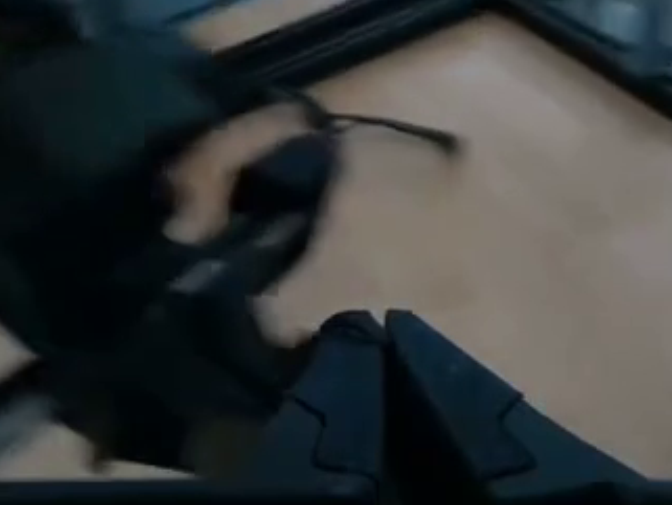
Q: From where the camera stands, is pixel column 564, row 418 or pixel column 97, row 156 closer? Use a full sentence.
A: From the camera's viewpoint, the closer of pixel column 564, row 418 and pixel column 97, row 156 is pixel column 97, row 156.
Q: Can you tell if pixel column 350, row 392 is closer to the camera than pixel column 36, row 468? Return a boolean.
A: true
Q: Farther one, pixel column 130, row 126 or pixel column 603, row 122? Use a full sentence.
A: Of pixel column 130, row 126 and pixel column 603, row 122, the more distant from the viewpoint is pixel column 603, row 122.
Q: From this vantage point, how far off is pixel column 352, row 279? I need it in inches. Tell me briefly.
A: Pixel column 352, row 279 sits 15.2 in from the camera.
Q: Length of the straight line joining pixel column 36, row 468 and pixel column 564, row 418? I need it in inches. Use a full sentence.
A: The distance separating pixel column 36, row 468 and pixel column 564, row 418 is roughly 10.1 in.
Q: Work out how far pixel column 603, row 122 is from pixel column 350, row 392. I need it in inches. Use a full sentence.
A: The distance from pixel column 603, row 122 to pixel column 350, row 392 is 16.2 in.
